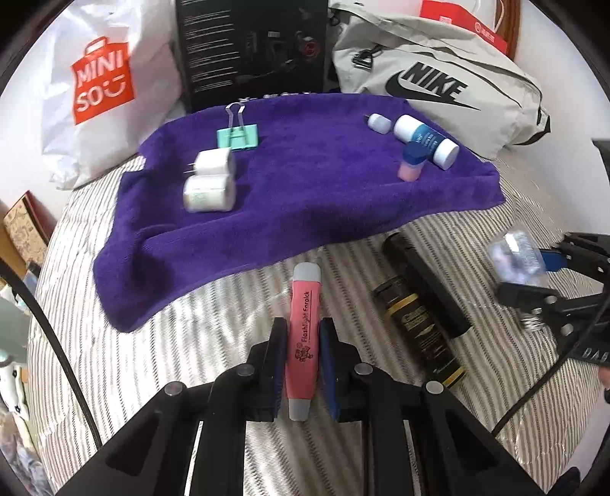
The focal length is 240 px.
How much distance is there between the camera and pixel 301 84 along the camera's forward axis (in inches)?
11.00

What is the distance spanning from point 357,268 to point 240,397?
0.108 metres

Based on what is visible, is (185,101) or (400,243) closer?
(400,243)

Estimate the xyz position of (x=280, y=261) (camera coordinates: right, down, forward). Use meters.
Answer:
(-0.014, -0.002, 0.151)

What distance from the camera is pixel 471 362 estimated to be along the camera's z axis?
0.112m

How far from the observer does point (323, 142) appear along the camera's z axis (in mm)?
226

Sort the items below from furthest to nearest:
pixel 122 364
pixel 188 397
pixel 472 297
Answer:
1. pixel 472 297
2. pixel 122 364
3. pixel 188 397

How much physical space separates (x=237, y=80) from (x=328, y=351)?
1.141 feet

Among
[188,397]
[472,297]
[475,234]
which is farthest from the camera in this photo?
[475,234]

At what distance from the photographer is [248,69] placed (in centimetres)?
23.5

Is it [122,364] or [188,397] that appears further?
[122,364]

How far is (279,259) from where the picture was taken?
149 mm

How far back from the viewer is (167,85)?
0.653 feet

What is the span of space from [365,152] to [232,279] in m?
0.182

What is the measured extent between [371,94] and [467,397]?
15.27 inches

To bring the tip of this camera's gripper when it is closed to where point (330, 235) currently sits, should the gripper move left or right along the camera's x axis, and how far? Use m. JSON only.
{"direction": "right", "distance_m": 0.019}

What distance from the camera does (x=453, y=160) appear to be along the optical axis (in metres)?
0.207

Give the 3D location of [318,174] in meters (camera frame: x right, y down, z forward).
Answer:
(0.015, -0.078, 0.194)

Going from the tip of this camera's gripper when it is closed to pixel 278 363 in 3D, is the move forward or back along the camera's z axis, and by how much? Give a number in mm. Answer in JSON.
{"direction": "back", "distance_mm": 46}

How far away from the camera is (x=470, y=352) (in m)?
0.115

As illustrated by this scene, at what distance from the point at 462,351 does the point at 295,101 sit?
30.8 centimetres

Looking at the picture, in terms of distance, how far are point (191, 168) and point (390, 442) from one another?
0.247m

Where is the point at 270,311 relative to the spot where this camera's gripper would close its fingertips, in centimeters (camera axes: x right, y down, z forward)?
(-1.8, -0.8, 0.3)

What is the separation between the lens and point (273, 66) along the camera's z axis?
241mm

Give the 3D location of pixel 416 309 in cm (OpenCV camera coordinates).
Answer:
(6.7, 2.6, 12.3)

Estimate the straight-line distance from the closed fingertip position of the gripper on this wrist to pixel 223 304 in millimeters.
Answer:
48
